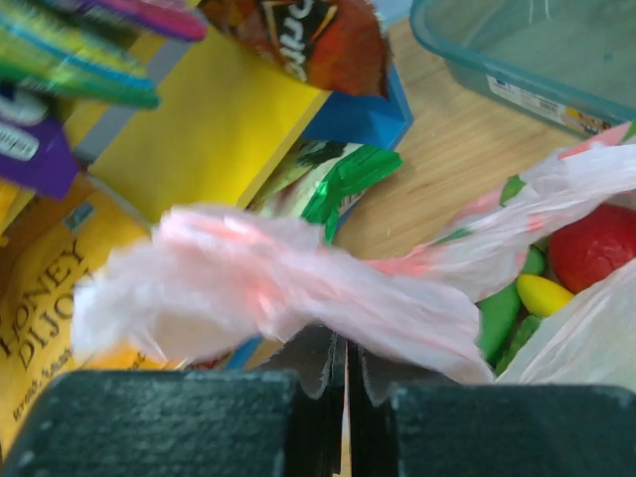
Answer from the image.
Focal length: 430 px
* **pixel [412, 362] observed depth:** 82 mm
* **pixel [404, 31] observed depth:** 559 mm
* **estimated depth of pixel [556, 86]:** 342 mm
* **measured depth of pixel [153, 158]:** 416 mm
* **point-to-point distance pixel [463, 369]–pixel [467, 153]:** 392 mm
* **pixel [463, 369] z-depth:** 88 mm
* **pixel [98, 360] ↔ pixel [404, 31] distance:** 514 mm
